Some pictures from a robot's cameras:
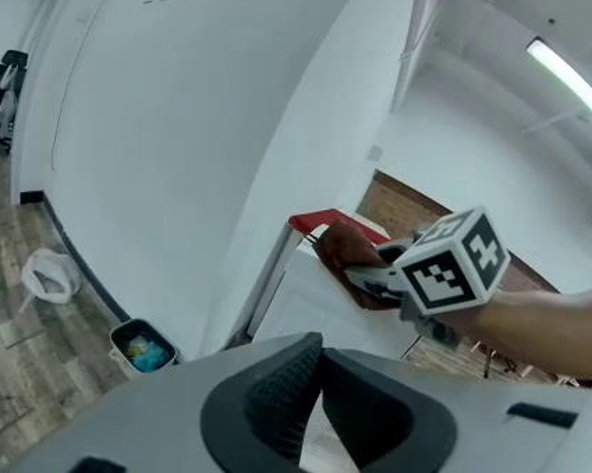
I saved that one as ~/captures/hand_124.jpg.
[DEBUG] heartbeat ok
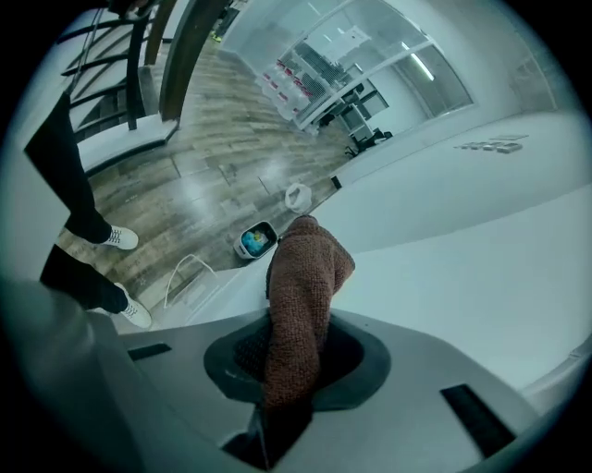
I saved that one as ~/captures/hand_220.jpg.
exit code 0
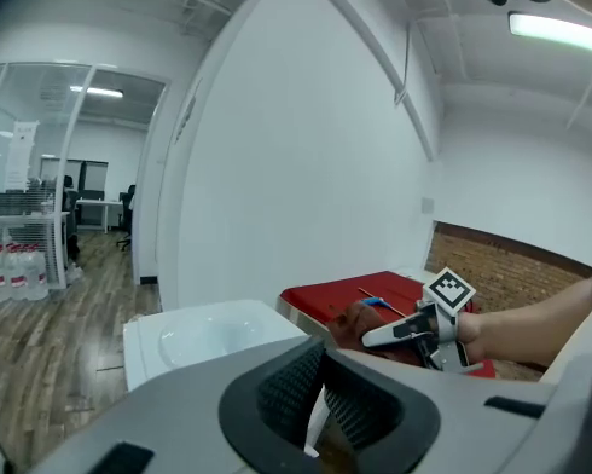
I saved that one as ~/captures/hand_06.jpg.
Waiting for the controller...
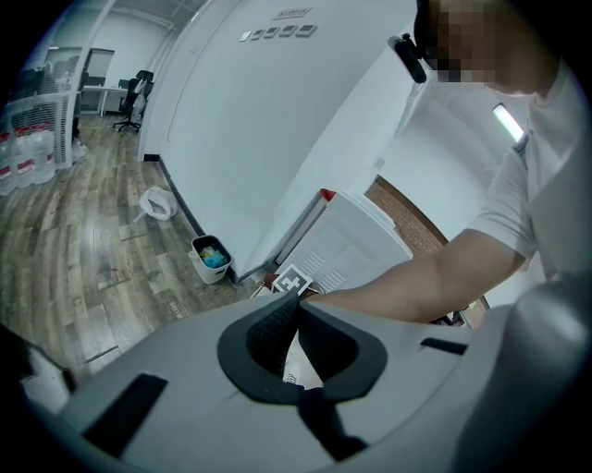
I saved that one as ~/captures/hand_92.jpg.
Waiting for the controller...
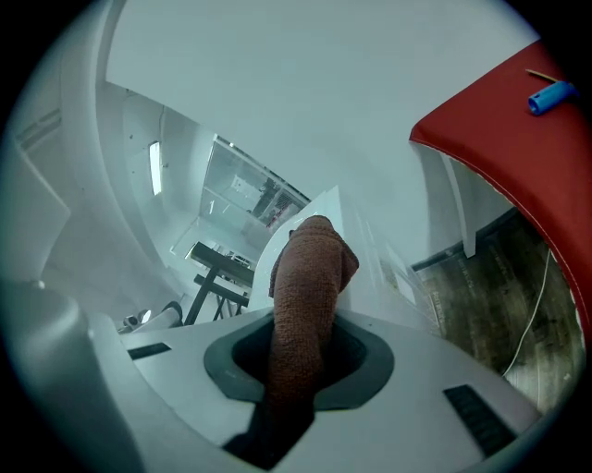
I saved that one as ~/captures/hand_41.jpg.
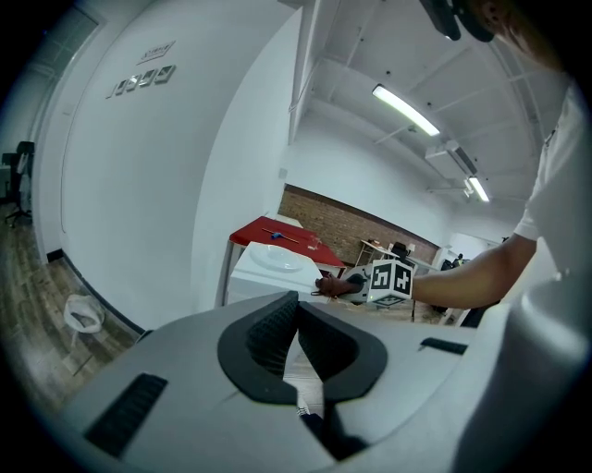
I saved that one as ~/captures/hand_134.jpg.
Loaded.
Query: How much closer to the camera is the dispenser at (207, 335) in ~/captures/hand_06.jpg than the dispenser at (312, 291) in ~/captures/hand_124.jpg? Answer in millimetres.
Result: 99 millimeters
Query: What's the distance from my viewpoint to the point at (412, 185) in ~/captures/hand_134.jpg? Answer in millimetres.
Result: ~2863 millimeters
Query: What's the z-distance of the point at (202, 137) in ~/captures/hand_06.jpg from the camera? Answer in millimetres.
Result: ~440 millimeters
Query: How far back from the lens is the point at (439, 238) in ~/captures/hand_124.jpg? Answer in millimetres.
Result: ~150 millimeters
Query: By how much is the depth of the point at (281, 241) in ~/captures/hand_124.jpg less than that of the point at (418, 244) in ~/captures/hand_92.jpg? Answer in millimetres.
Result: 1324 millimeters
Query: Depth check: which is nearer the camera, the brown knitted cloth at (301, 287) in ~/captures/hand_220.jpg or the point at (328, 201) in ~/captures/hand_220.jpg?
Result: the brown knitted cloth at (301, 287) in ~/captures/hand_220.jpg
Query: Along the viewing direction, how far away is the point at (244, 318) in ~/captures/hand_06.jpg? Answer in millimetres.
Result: ~304 millimeters
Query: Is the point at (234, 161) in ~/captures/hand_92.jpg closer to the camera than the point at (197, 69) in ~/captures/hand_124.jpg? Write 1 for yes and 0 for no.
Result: 0
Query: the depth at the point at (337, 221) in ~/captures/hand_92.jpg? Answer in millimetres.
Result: ~354 millimeters
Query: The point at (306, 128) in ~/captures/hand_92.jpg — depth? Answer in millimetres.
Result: ~442 millimeters
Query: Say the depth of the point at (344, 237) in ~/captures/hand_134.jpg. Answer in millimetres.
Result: ~3108 millimeters
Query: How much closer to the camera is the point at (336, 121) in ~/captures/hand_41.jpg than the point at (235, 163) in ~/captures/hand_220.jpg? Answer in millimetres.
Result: 744 millimeters
